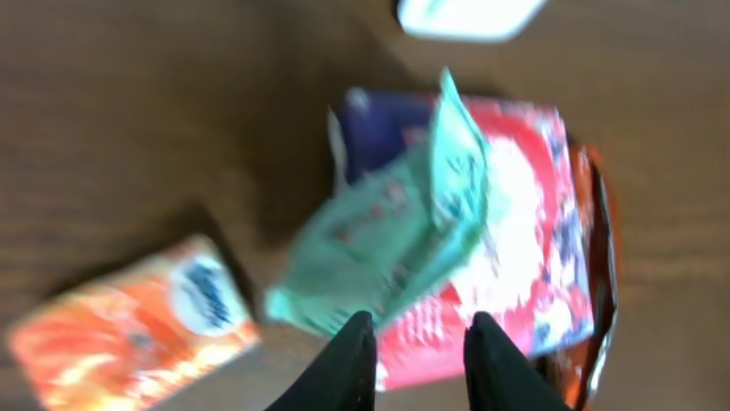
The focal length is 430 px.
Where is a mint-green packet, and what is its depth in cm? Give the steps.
Pixel: (383, 243)
Edge pixels: (307, 330), (482, 135)
Apparent size = √((482 - 307)² + (330 - 135)²) = 262 px
Real size ≈ 9.2 cm
Distance = focal length · real size / apparent size = 430 · 9.2 / 262 = 15.1 cm
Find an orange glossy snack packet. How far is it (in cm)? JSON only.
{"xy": [134, 335], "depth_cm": 16.5}
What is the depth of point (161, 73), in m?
0.211
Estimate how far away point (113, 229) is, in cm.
19.2
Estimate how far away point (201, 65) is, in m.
0.219
